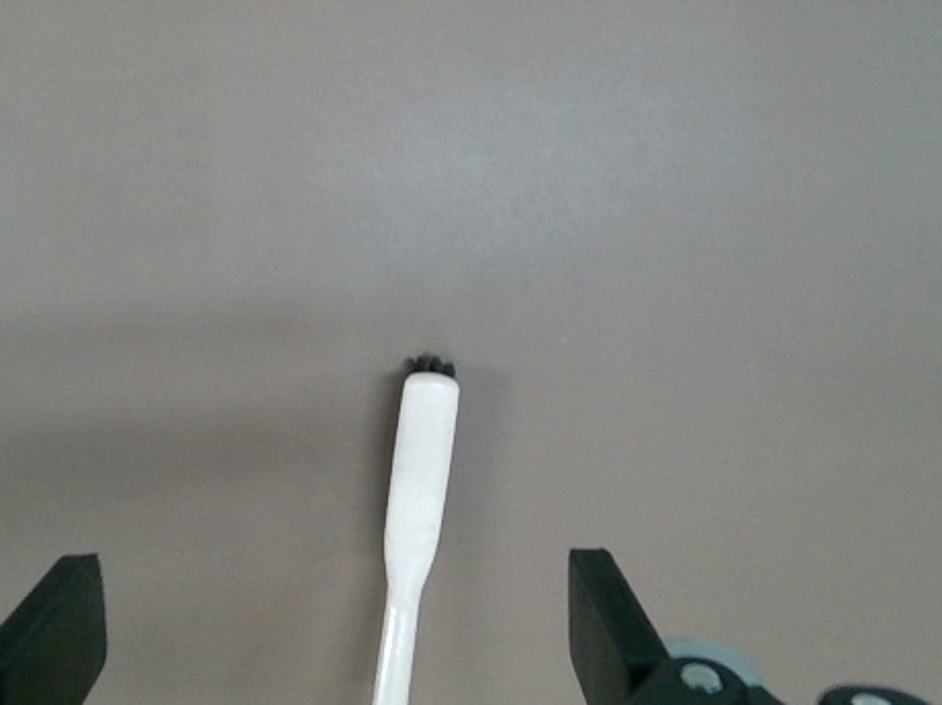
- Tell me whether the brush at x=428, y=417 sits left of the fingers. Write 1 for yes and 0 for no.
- 0
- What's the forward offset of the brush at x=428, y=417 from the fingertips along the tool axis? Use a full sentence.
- The brush at x=428, y=417 lies ahead of the gripper tips, along the gripper axis, by 36.5 centimeters.
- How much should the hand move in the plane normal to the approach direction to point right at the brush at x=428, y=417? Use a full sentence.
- The sideways and vertical offset from the gripper's axis to the brush at x=428, y=417 is 4.0 centimeters to the right and 7.8 centimeters down.
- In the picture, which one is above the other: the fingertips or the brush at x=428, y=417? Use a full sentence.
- In the picture, the brush at x=428, y=417 is above the fingertips.
